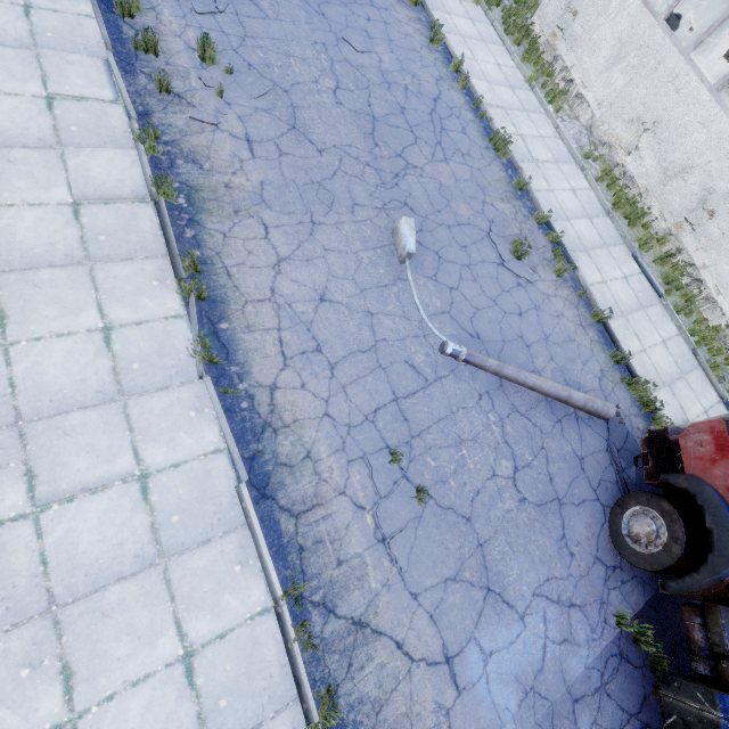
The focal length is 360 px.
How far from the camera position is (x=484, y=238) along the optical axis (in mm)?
8398

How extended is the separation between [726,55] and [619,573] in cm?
2747

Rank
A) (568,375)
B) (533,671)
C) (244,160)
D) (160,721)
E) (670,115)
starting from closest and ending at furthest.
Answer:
(160,721) < (533,671) < (244,160) < (568,375) < (670,115)

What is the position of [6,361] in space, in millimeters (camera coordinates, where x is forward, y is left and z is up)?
(4266, 4192, 33)

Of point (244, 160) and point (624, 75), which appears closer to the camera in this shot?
point (244, 160)

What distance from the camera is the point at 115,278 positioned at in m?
5.05

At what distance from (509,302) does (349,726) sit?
24.6 ft

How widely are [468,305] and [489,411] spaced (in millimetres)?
2204

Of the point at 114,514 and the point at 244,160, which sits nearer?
the point at 114,514

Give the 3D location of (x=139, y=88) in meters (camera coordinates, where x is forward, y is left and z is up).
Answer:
(6.29, 3.88, 4.77)

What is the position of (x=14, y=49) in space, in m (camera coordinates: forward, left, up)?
(5.67, 5.45, 4.90)

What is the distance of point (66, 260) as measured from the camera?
489cm

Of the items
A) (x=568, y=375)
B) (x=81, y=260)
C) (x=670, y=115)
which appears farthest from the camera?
(x=670, y=115)

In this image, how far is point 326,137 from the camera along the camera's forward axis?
7.61 meters

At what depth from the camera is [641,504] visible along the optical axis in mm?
6320

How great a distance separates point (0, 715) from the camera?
3.34m

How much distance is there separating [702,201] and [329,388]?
40.6ft

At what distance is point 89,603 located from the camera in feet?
12.5

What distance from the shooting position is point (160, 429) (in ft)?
15.1

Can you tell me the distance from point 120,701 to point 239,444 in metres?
2.72

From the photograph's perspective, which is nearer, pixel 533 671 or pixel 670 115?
pixel 533 671

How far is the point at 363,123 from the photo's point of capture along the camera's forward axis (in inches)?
323

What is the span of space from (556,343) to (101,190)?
8.80m
